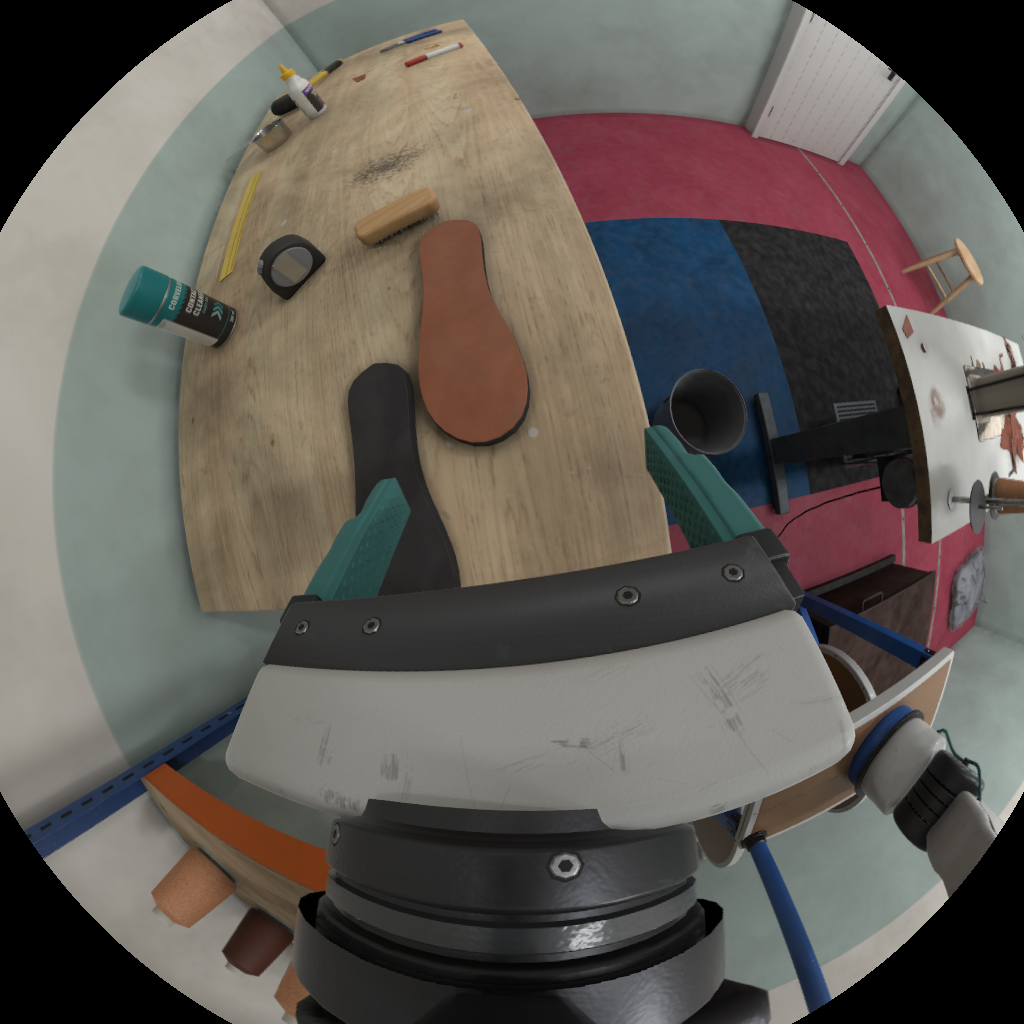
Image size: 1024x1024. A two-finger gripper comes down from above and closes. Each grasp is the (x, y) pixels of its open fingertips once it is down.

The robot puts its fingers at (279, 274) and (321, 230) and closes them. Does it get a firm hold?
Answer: No

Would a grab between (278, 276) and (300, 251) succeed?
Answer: No

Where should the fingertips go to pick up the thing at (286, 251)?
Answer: [[264, 291], [314, 237]]

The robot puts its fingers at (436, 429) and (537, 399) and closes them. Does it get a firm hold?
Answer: No

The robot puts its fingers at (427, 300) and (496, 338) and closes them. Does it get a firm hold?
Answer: No

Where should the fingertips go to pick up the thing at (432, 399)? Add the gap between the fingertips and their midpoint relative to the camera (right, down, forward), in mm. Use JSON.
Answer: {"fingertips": [[414, 337], [506, 303]], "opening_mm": 90, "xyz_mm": [-48, -175, 285]}

